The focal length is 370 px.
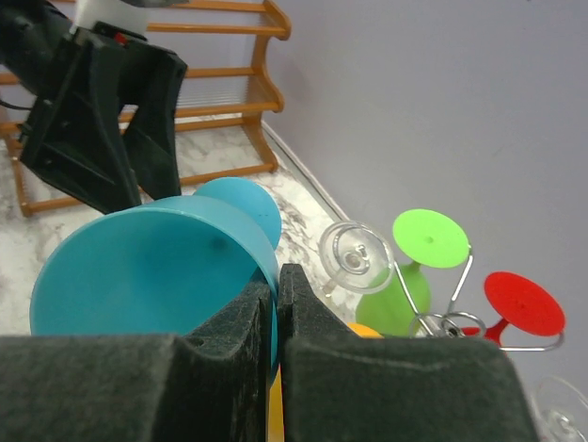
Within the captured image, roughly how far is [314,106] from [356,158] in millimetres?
159

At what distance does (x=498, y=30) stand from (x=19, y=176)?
2.573 feet

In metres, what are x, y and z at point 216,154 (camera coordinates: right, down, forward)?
(-0.177, -0.154, 0.854)

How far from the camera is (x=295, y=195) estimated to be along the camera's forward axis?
840 mm

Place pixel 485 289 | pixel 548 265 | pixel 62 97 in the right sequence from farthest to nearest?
1. pixel 548 265
2. pixel 485 289
3. pixel 62 97

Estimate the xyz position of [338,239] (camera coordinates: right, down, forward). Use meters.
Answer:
(0.039, 0.017, 0.328)

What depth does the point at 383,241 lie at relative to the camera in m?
0.335

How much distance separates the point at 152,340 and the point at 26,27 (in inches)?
11.60

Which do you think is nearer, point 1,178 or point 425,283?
point 425,283

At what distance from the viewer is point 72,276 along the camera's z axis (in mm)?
138

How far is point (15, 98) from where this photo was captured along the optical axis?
0.630 meters

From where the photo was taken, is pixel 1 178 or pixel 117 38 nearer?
pixel 117 38

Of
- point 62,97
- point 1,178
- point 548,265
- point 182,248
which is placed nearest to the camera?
point 182,248

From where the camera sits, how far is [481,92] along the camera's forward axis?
53.0cm

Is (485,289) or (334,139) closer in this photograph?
(485,289)

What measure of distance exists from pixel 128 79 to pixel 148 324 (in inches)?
7.26

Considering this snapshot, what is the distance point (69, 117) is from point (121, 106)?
0.052 meters

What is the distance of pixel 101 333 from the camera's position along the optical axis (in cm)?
15.0

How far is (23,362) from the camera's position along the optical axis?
0.033 metres

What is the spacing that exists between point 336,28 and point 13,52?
1.945ft

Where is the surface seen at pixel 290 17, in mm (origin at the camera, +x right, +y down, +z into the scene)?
(-8, -437, 795)

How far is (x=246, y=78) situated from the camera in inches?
33.12

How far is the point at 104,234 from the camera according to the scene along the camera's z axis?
0.474 ft
